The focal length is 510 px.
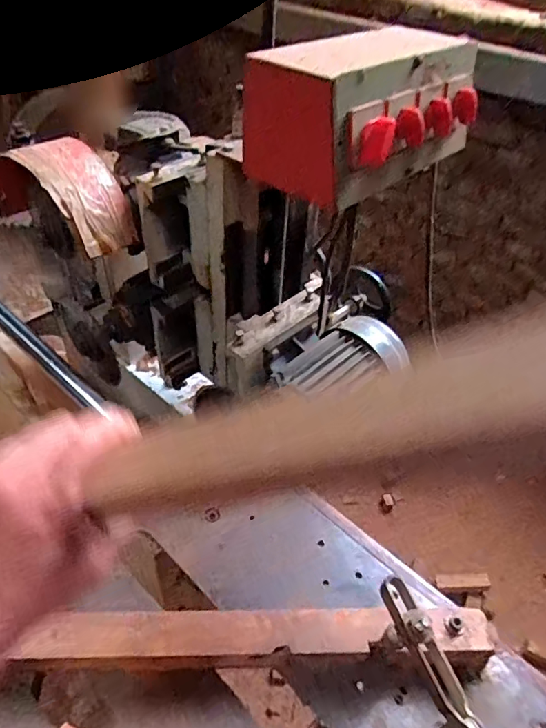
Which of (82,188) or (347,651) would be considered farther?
(82,188)

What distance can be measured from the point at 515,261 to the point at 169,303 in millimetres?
1518

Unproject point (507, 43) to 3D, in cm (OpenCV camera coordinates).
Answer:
(72.3, -99.2, 156.3)

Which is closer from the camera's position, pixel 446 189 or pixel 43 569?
pixel 43 569

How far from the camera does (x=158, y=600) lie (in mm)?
524

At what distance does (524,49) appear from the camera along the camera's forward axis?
4.944ft

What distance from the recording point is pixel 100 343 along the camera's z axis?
0.902 meters

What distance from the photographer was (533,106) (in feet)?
4.971

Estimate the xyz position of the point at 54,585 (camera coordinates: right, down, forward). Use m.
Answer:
(-0.113, 0.114, 0.261)

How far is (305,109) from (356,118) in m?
0.055

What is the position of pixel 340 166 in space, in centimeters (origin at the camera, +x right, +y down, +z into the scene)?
(7.4, -21.5, 55.1)

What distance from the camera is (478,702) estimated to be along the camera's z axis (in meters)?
0.479

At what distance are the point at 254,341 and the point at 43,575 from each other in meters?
0.587

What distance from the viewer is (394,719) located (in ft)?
1.500

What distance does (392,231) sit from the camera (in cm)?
212.3

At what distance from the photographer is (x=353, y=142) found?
540 mm

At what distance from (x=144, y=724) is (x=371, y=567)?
26.6 centimetres

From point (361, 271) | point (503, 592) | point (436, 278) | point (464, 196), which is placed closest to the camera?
point (361, 271)

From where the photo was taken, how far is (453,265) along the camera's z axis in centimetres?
210.4

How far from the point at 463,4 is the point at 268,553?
1840 mm

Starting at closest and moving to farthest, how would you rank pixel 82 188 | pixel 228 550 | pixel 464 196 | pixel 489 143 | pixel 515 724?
pixel 515 724 < pixel 228 550 < pixel 82 188 < pixel 489 143 < pixel 464 196

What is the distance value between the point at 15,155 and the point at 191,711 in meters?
0.699

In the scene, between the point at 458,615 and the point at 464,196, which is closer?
the point at 458,615
